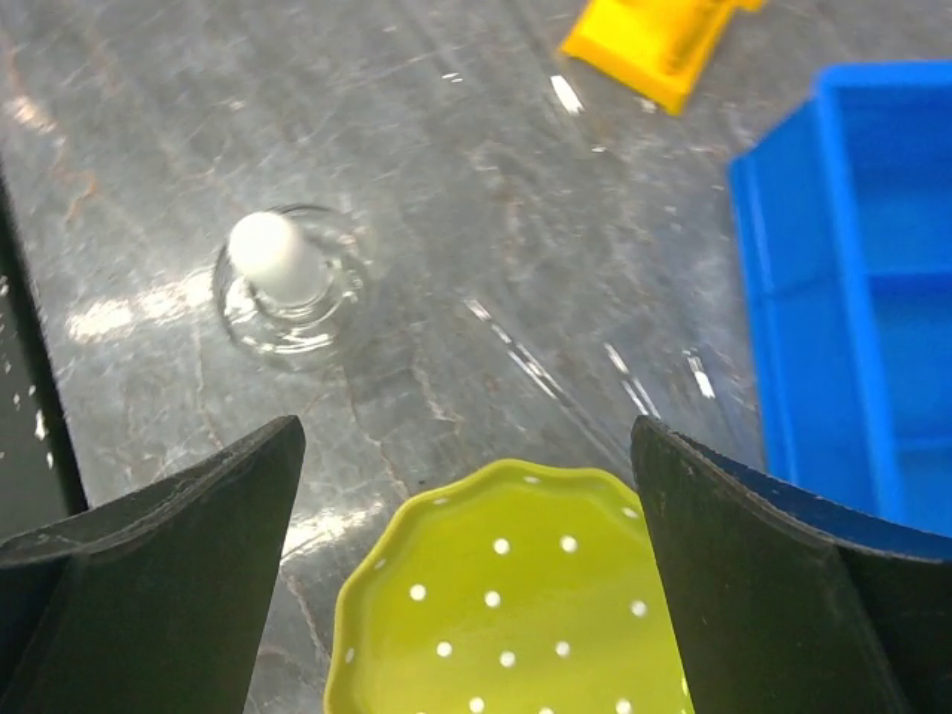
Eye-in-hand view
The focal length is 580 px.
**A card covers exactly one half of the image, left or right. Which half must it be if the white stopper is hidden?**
Left.

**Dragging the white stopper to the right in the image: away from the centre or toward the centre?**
Toward the centre.

